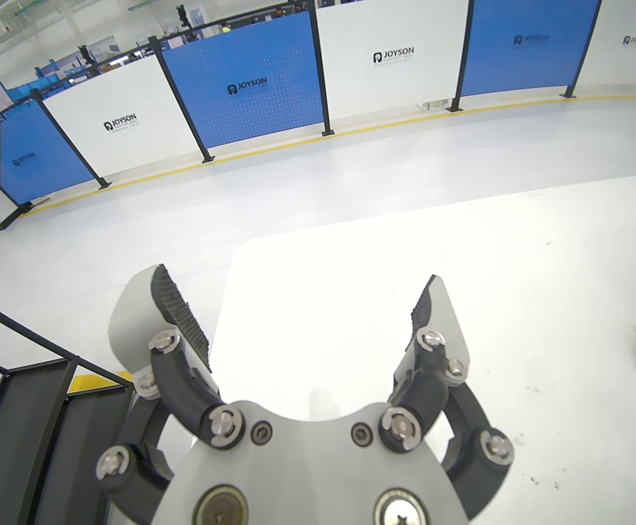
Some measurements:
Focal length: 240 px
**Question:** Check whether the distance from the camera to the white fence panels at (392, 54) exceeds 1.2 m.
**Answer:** yes

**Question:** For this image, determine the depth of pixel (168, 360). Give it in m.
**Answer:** 0.07 m

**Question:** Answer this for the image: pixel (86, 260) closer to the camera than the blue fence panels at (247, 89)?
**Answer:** yes

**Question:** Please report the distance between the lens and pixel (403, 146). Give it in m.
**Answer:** 2.19 m

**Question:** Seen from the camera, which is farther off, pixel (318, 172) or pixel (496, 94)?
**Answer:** pixel (496, 94)

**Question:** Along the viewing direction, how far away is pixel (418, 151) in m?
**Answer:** 2.09 m

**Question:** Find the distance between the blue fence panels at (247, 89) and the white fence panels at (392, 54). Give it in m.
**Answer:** 1.42 m

